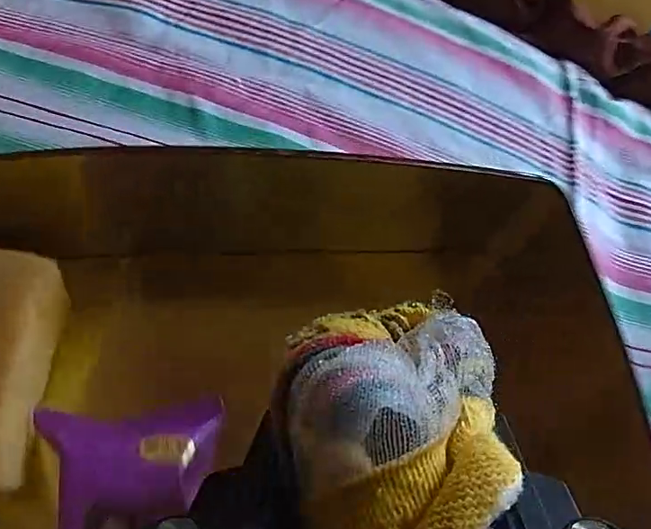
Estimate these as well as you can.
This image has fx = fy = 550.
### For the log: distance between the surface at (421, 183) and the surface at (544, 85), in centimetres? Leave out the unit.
17.0

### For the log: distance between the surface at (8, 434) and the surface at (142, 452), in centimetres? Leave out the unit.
3.7

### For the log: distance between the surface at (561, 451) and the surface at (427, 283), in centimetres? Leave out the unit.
7.7

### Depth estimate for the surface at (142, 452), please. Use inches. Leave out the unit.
5.1

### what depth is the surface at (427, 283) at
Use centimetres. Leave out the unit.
20.0

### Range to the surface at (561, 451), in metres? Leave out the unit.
0.165

